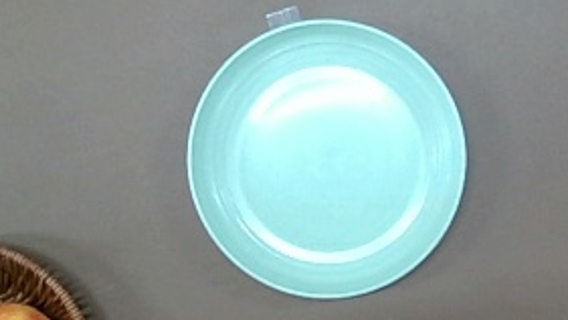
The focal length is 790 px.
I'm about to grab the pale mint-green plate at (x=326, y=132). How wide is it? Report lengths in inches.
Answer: 7.8
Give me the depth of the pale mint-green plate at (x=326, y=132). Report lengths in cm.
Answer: 57.3
